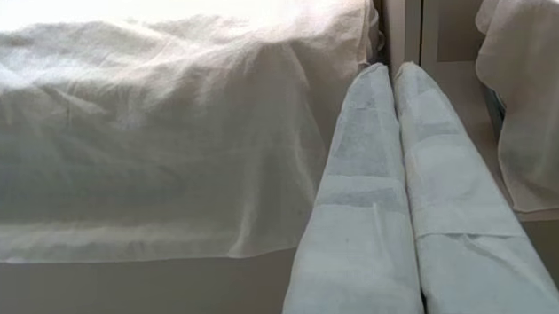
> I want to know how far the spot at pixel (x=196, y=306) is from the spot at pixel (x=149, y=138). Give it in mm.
308 mm
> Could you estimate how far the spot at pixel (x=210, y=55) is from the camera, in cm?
74.9 cm
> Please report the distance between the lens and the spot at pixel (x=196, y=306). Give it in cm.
94.8 cm
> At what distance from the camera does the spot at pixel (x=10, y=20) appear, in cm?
83.6 cm
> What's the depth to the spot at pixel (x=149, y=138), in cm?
78.5 cm
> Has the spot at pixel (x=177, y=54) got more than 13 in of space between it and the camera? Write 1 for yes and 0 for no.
1
